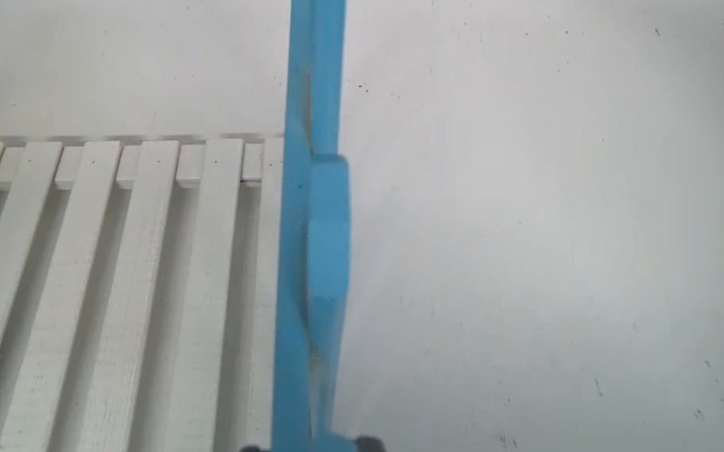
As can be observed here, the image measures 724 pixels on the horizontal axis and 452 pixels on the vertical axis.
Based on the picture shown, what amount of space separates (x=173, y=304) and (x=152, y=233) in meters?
0.036

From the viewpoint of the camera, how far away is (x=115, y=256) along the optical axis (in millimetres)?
240

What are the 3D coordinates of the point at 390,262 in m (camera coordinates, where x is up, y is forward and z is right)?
(-0.015, 0.263, 0.011)

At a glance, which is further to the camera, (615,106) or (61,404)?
(615,106)

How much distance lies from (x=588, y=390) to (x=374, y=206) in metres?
0.113

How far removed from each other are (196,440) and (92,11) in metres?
0.264

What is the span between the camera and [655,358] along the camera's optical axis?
260 millimetres

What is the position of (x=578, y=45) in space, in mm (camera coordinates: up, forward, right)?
(107, 352, 130)

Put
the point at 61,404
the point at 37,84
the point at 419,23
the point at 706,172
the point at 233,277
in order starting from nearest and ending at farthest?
the point at 61,404 < the point at 233,277 < the point at 37,84 < the point at 706,172 < the point at 419,23

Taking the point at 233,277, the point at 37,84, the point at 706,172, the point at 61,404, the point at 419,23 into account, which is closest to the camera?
the point at 61,404

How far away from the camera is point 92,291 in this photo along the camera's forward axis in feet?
0.757

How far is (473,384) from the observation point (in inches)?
9.56

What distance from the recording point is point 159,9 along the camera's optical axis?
32.5cm

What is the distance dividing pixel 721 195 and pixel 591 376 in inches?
4.84

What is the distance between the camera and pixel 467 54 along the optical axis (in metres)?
0.338

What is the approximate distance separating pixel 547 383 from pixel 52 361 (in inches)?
8.18

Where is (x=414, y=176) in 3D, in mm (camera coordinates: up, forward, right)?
(26, 289, 25)

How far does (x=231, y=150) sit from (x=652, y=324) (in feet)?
0.676

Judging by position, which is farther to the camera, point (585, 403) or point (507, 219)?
point (507, 219)

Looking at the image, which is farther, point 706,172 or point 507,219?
point 706,172

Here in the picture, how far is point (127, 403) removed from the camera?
0.211m

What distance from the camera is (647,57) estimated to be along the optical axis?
1.157 feet

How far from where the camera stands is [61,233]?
0.237 meters
